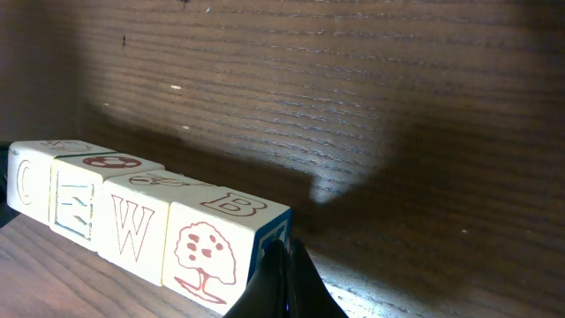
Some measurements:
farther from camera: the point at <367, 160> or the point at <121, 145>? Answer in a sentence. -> The point at <121, 145> is the farther one.
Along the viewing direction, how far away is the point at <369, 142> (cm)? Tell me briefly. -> 9.2 cm from the camera.
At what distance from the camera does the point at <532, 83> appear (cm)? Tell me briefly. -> About 7.5 cm from the camera.
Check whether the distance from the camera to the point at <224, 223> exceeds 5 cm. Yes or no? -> yes
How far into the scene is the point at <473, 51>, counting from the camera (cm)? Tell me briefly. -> Roughly 8.0 cm.
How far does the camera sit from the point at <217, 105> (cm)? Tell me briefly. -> Depth: 11.4 cm.
